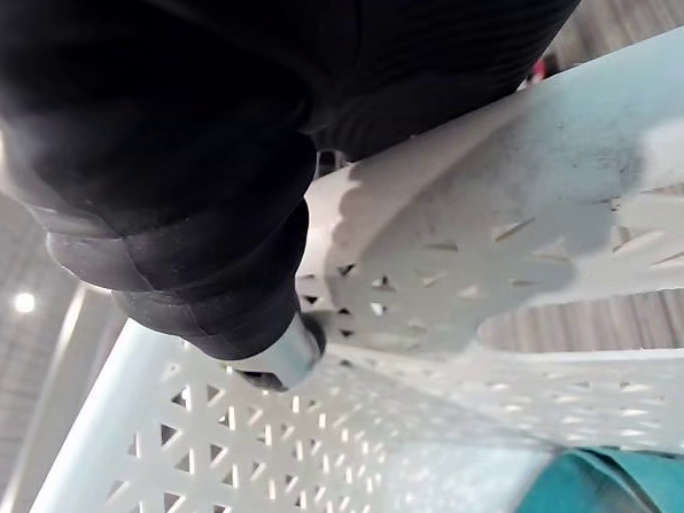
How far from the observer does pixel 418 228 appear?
0.084m

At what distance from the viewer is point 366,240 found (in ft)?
0.299

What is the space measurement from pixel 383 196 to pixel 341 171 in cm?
1.6

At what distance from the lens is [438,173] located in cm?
7.8

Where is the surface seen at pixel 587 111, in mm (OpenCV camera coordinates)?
(44, -26, 65)

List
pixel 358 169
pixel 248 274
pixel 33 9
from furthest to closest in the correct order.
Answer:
pixel 358 169, pixel 248 274, pixel 33 9

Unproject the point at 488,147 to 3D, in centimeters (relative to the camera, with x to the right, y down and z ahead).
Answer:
(3.0, -2.2, 7.3)

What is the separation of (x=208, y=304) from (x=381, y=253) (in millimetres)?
47

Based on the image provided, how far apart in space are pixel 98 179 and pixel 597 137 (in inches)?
3.11

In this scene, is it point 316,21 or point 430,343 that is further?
point 430,343

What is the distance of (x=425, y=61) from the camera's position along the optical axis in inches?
2.48

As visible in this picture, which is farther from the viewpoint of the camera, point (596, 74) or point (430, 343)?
point (430, 343)

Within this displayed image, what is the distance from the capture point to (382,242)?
89mm

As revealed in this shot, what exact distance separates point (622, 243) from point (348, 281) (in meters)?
0.064

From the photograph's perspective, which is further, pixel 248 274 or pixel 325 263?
pixel 325 263

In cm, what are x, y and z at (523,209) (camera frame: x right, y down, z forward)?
(3.7, -0.9, 7.3)

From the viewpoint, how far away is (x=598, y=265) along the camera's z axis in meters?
0.080

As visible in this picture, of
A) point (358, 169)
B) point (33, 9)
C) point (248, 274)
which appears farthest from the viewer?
point (358, 169)

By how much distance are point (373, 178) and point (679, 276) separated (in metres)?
0.070

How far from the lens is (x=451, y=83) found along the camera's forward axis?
0.230ft

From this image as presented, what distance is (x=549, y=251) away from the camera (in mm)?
79

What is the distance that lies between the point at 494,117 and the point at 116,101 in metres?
0.067

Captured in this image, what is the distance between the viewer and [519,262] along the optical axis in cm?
8.3
